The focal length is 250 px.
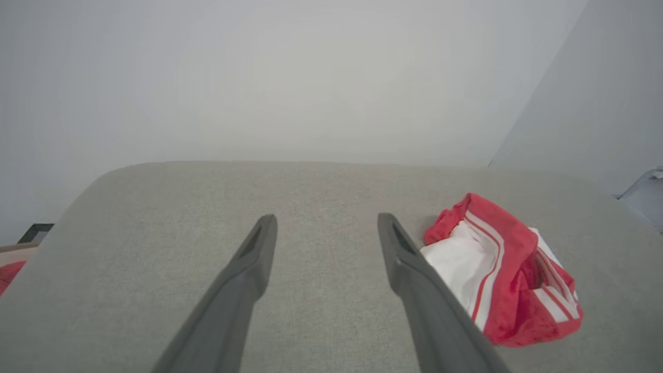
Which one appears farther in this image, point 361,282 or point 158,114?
point 158,114

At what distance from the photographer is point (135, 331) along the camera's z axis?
0.230 meters

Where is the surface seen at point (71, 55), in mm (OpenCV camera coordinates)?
(-477, -264, 433)

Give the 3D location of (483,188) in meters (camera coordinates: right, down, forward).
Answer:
(0.291, -0.019, 0.481)

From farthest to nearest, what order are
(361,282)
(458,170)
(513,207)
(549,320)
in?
(458,170) → (513,207) → (361,282) → (549,320)

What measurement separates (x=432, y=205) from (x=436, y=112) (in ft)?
1.115

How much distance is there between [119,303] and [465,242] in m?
0.377

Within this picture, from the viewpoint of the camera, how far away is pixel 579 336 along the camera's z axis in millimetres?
281

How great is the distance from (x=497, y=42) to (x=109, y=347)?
821 millimetres

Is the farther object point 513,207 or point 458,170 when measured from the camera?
point 458,170

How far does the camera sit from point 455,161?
76.3 centimetres

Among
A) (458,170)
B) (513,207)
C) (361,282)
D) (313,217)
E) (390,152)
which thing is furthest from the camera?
(390,152)

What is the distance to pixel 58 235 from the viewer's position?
311mm

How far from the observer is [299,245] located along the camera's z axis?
0.320 meters

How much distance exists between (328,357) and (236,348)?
20.1 cm

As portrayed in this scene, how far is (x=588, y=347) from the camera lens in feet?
0.896

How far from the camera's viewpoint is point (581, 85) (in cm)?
70.6

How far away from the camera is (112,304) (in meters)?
0.247

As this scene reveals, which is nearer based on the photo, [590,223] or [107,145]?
[590,223]

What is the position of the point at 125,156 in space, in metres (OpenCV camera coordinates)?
(-0.484, -0.099, 0.581)

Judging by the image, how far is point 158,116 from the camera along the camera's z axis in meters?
0.535

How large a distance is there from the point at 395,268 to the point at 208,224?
31.2cm

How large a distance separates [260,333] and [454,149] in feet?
2.312
